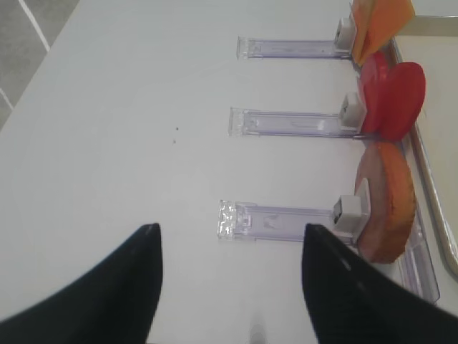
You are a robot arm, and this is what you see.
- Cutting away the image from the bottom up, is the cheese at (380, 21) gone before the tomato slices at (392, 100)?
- no
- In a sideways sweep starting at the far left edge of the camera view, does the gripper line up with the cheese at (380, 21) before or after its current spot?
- after
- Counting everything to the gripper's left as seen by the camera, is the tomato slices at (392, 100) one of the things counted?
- no
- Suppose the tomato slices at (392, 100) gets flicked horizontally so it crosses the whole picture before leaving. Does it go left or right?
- left
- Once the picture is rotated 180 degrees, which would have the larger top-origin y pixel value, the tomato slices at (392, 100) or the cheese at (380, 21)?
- the cheese
